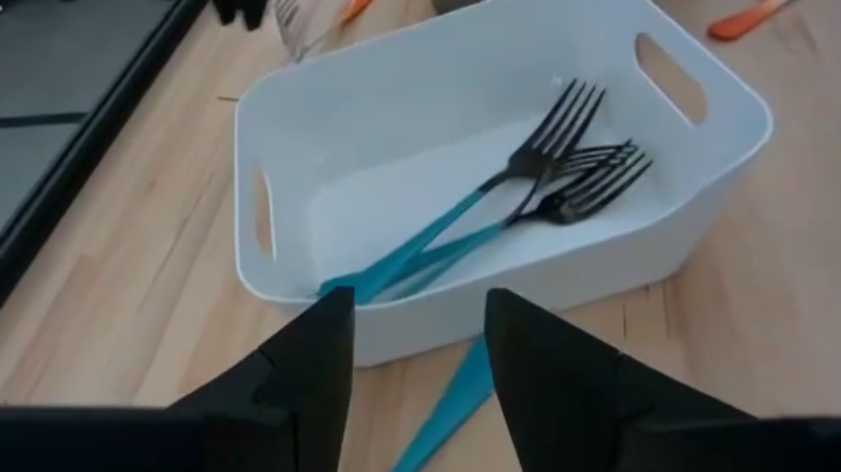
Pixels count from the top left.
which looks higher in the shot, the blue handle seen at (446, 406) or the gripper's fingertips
In the shot, the gripper's fingertips appear higher than the blue handle seen at (446, 406).
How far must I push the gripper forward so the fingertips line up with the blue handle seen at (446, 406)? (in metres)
Close to 0.081 m.
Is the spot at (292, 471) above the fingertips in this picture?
No.
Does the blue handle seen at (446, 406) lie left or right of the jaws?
Going by the photo, right.
